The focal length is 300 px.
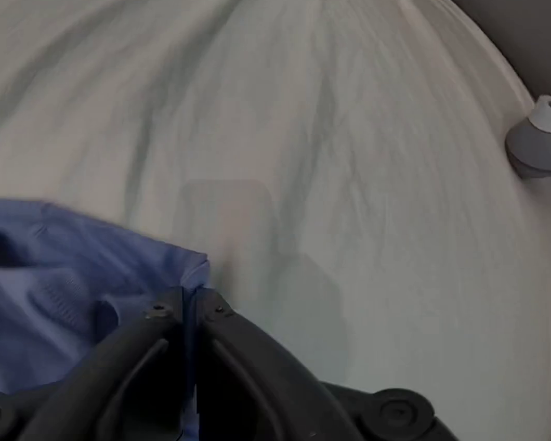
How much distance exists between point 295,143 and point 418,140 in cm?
10.1

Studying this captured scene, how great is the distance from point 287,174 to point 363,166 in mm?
51

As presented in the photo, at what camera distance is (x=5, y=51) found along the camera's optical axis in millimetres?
131

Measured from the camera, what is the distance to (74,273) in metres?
0.107

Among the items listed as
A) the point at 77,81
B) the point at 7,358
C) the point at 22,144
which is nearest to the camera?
the point at 7,358

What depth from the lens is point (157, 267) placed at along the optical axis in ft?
0.398

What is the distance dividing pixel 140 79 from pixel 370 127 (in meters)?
0.154

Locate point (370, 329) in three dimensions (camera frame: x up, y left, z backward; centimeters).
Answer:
(-5.5, -5.0, -14.3)

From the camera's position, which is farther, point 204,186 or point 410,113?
point 410,113

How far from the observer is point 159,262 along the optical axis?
122 mm

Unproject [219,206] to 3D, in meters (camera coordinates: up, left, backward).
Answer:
(0.007, 0.027, -0.141)

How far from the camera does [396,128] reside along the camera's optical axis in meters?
0.197

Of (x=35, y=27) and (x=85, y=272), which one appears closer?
(x=85, y=272)

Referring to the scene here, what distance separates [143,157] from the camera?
5.42 inches

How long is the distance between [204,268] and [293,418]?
0.083 metres

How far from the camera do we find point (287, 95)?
0.588ft

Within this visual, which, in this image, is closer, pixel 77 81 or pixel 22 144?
pixel 22 144

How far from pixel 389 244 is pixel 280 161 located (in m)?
0.077

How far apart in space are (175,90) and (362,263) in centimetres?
14.5

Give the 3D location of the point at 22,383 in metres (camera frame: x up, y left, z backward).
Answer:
(-0.080, 0.101, -0.084)

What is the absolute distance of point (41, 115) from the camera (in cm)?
12.6

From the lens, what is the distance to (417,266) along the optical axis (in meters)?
0.163

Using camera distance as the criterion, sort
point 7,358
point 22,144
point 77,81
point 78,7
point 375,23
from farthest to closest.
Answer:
point 375,23, point 78,7, point 77,81, point 22,144, point 7,358
